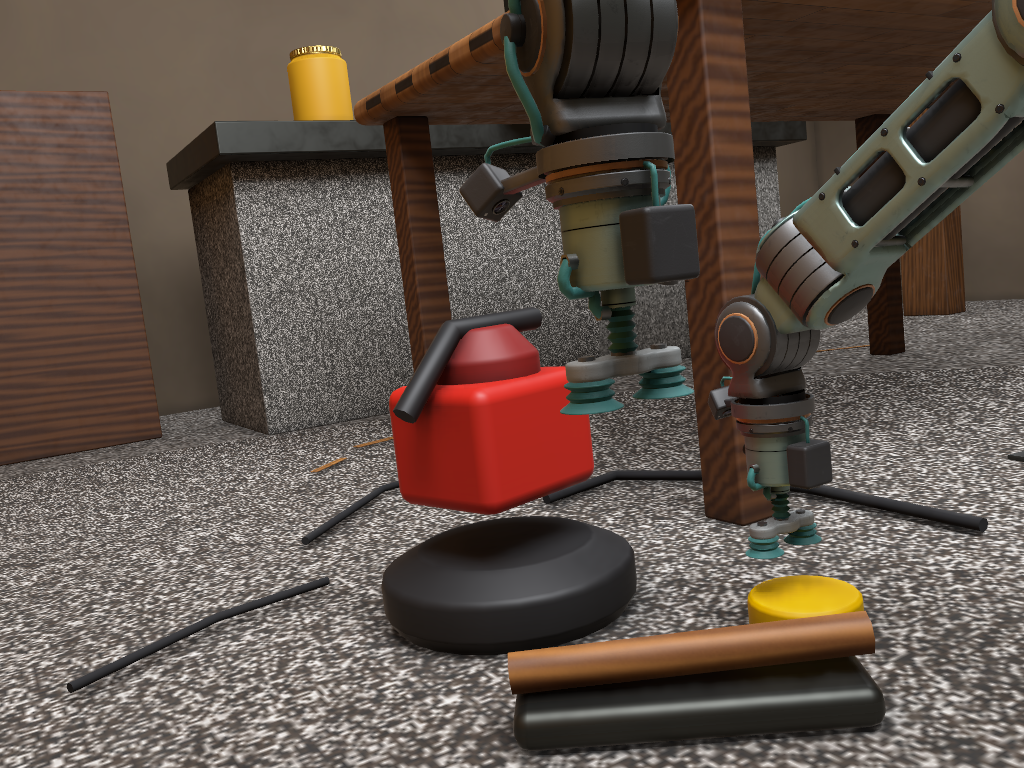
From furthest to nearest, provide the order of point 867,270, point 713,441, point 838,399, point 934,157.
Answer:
point 838,399, point 713,441, point 867,270, point 934,157

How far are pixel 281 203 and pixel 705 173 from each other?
1.519 meters

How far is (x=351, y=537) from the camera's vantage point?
1.270 meters

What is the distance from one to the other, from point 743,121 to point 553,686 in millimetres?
727

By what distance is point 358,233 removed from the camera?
2445 mm

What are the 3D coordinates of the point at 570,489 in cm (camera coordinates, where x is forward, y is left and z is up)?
(134.0, -8.7, -15.6)

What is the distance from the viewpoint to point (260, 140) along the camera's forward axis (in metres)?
2.200

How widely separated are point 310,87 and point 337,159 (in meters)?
0.201

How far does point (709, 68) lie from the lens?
1.053 metres

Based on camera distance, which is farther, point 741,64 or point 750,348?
point 741,64

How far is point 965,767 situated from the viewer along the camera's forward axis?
1.863ft

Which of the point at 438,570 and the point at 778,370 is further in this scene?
the point at 438,570

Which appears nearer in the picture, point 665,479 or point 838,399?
point 665,479

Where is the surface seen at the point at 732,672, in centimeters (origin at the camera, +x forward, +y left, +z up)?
(66.6, -16.2, -21.2)

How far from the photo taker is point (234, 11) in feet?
10.413

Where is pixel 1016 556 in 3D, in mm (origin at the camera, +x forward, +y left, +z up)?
(916, -511, -175)

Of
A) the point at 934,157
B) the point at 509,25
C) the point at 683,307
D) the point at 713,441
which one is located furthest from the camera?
the point at 683,307

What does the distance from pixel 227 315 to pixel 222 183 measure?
0.371 m

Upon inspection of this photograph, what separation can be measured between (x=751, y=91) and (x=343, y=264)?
112.6 centimetres

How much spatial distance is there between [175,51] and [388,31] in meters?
0.810

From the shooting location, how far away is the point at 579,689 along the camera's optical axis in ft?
2.187

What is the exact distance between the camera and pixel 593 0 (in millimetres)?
417

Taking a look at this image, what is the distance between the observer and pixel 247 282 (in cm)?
229.8
